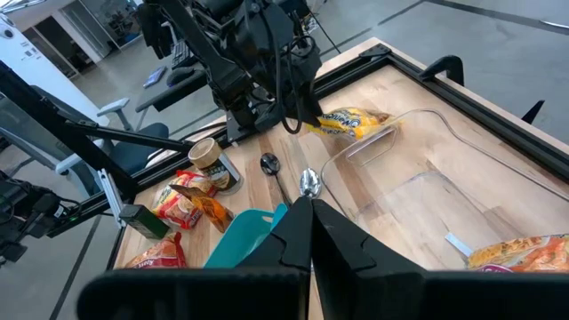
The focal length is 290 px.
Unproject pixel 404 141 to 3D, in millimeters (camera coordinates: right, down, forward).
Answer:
(204, -33, 490)

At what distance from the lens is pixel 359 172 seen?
0.48 m

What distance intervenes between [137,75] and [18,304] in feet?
8.92

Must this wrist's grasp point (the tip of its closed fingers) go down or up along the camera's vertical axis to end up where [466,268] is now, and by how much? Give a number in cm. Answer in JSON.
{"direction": "down", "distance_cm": 10.0}

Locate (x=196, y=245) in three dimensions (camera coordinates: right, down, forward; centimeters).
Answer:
(-16.3, 15.6, 53.1)

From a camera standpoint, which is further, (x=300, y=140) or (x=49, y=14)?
(x=49, y=14)

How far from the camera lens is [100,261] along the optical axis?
206.0 centimetres

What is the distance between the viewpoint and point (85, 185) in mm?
1559

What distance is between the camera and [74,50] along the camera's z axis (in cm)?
482.6

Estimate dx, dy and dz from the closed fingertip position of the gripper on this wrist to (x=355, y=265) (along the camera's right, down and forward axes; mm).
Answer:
(4, 3, -50)

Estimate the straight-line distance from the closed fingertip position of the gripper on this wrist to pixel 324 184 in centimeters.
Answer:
39.8

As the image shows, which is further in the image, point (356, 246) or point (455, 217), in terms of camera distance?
point (455, 217)

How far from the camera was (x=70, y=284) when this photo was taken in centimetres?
201.6

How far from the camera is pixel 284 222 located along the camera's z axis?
81 millimetres

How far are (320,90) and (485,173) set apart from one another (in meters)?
0.42

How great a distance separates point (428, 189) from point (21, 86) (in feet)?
2.51

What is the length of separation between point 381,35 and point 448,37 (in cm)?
64.7

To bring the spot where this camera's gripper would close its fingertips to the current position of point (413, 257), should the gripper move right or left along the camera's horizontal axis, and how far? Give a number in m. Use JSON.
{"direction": "right", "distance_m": 0.147}

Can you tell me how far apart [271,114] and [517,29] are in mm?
2341

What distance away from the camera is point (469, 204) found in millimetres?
367

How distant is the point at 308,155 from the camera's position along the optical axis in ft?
1.90

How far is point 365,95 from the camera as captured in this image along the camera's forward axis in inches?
24.98

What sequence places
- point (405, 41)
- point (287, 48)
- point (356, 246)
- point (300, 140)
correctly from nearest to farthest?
1. point (356, 246)
2. point (287, 48)
3. point (300, 140)
4. point (405, 41)

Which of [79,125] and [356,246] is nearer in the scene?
[356,246]

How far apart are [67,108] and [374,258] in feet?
7.30

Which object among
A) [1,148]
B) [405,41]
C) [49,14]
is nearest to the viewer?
[405,41]

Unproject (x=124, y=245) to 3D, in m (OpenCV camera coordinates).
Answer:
(-0.351, 0.185, 0.627)
